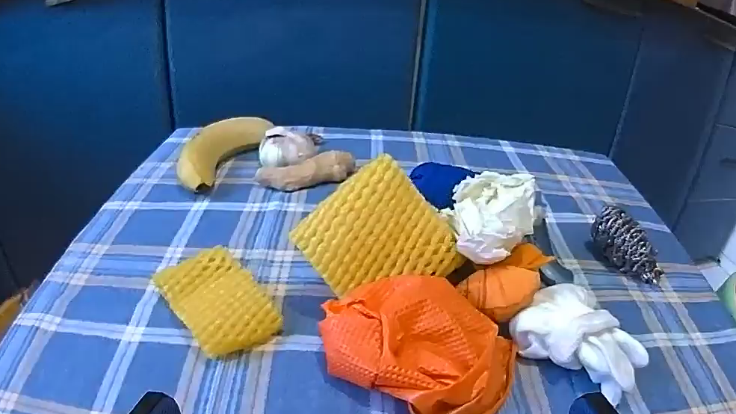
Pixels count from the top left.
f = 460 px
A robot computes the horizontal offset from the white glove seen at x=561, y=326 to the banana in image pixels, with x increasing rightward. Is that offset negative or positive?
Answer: Negative
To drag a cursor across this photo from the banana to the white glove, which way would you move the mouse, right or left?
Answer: Right
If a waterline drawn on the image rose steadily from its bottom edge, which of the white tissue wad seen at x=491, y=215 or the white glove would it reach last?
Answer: The white tissue wad
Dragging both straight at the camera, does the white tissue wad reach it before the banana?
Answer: Yes
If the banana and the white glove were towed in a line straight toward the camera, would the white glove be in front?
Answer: Yes
